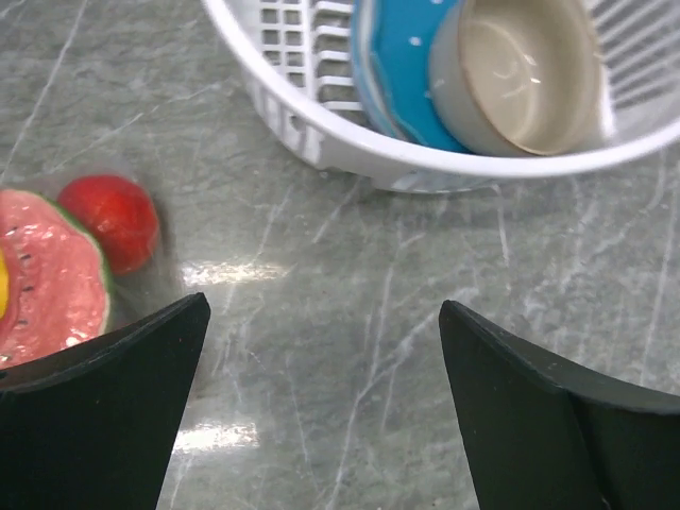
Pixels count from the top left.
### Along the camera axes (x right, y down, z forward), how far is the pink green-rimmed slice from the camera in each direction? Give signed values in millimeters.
(-186, 16, 263)

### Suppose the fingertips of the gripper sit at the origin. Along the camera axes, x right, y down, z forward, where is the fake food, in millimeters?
(-163, -46, 154)

